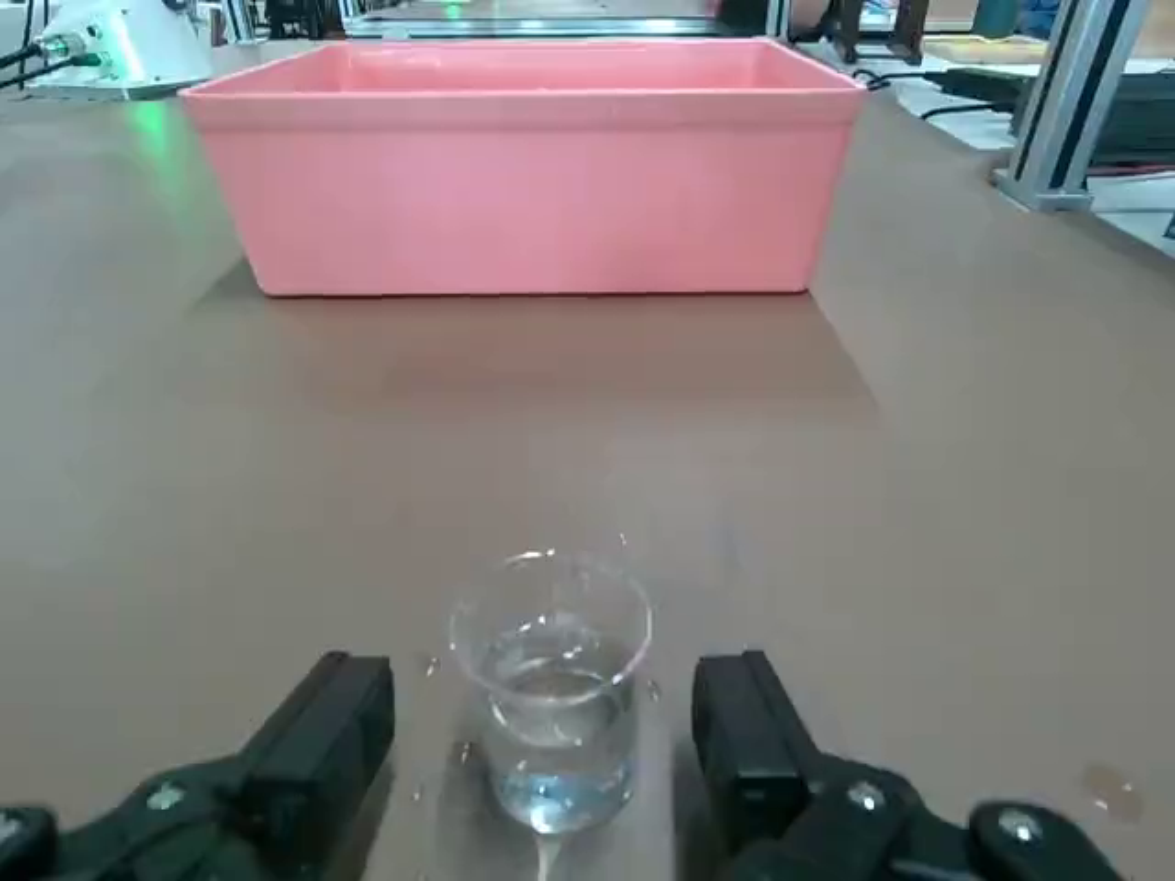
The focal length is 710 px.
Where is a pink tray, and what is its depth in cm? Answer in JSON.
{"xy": [524, 175], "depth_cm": 34.0}
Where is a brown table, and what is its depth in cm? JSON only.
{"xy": [955, 478], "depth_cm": 25.3}
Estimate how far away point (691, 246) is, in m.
0.36
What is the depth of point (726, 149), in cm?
33.2
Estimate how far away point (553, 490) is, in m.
0.25
